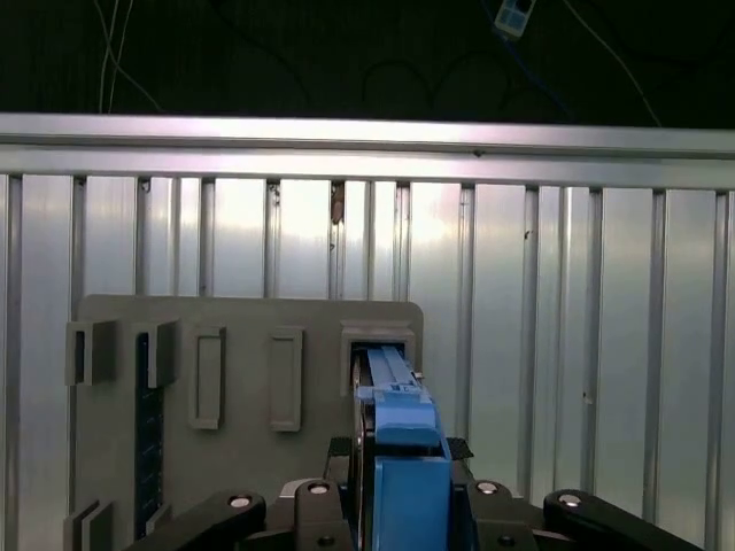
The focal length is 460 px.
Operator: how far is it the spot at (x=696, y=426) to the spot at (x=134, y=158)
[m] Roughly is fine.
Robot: 0.39 m
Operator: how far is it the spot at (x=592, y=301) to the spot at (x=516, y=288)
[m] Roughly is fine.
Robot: 0.05 m
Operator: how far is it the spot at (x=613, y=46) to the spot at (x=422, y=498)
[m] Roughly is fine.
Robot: 1.32 m
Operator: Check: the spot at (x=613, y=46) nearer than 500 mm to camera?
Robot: no
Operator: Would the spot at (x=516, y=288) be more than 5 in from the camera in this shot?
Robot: yes
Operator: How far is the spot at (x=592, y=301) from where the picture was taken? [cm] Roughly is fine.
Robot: 28 cm
